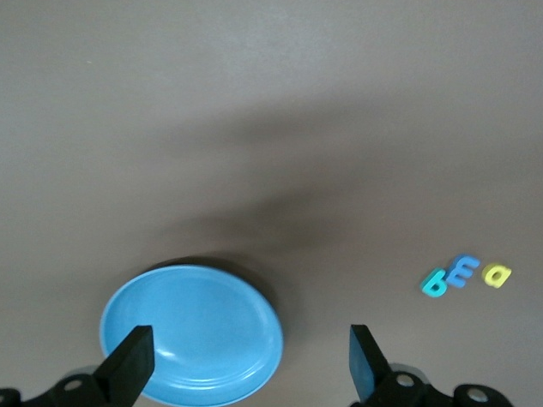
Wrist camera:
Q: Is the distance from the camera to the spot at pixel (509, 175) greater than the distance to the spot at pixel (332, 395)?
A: No
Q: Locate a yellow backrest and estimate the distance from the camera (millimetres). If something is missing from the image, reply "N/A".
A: N/A
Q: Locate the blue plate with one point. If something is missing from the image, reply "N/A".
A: (192, 336)
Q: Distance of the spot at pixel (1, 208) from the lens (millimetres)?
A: 332mm
